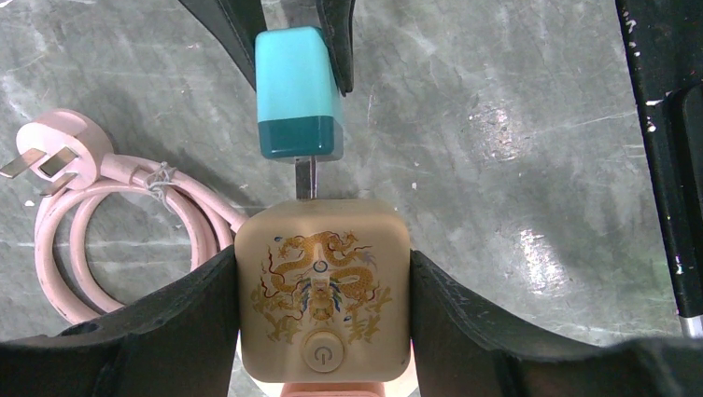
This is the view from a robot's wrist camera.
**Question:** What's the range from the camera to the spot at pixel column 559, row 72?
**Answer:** 0.202 metres

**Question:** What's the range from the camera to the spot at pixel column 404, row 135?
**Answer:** 0.208 metres

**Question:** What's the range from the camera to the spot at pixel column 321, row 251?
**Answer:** 0.125 metres

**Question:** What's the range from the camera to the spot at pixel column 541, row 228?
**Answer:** 0.212 metres

